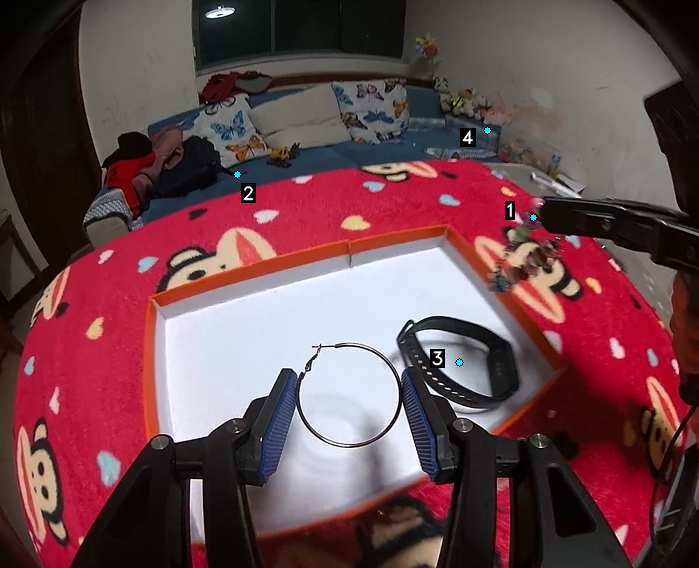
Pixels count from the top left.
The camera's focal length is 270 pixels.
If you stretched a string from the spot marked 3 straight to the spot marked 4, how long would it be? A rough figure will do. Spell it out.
two hundred seven centimetres

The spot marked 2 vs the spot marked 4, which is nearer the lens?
the spot marked 2

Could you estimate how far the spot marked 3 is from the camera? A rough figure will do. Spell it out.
twenty centimetres

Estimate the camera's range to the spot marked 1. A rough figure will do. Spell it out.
twelve centimetres

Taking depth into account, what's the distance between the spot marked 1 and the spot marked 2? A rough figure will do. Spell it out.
one hundred thirty-six centimetres

